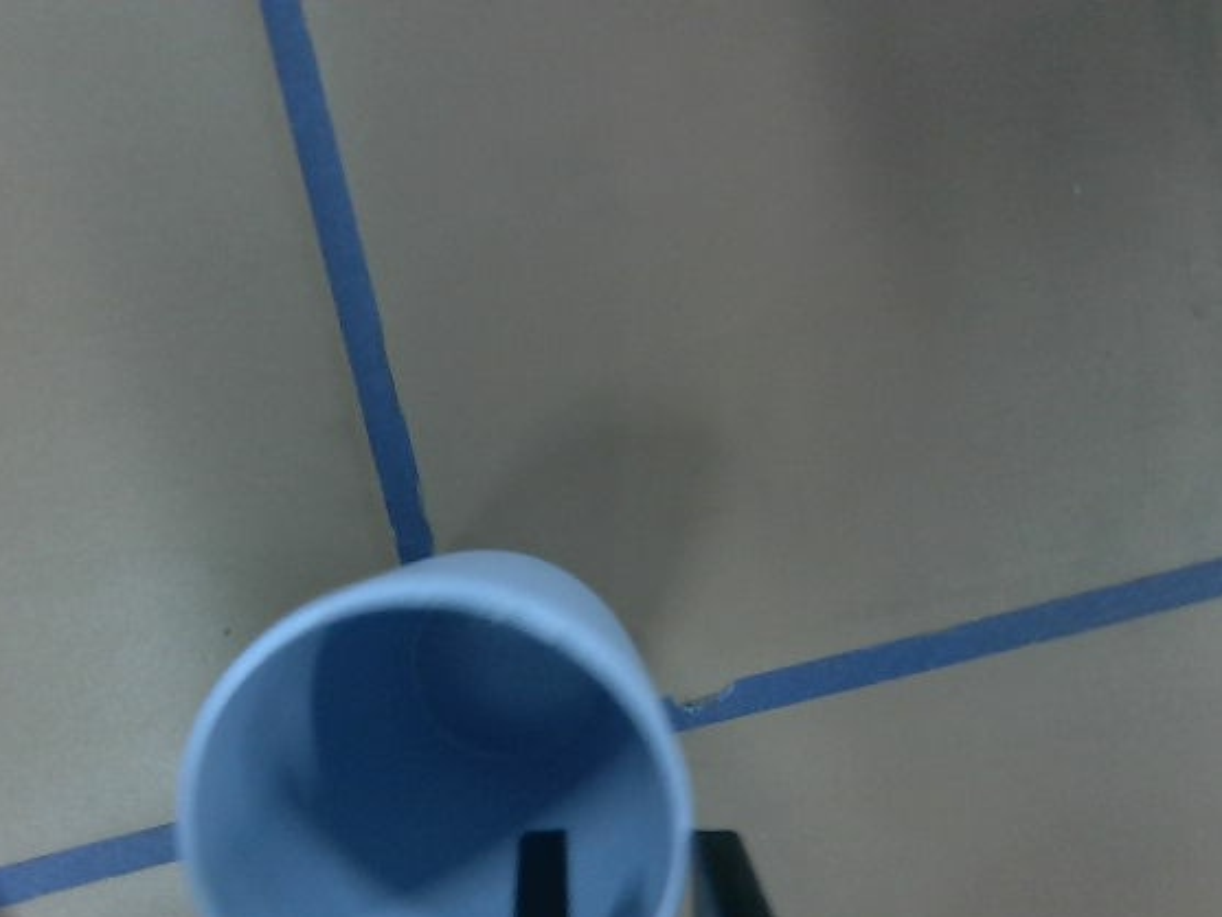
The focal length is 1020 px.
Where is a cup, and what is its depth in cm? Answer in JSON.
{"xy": [459, 703], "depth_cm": 25.6}
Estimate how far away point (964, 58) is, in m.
0.251
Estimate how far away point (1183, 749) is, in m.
0.267
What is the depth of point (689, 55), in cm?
24.9
